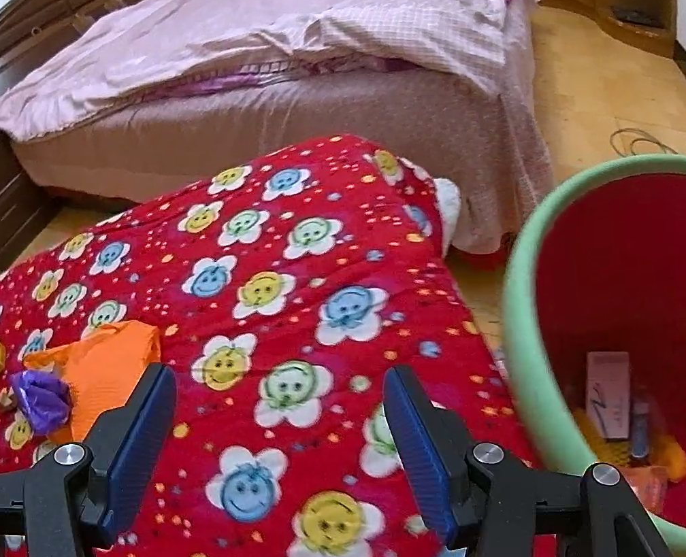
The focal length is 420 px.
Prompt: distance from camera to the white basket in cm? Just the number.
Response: not in frame

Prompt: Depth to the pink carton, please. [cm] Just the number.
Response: 34.4

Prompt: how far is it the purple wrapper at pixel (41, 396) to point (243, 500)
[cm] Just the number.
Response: 11.8

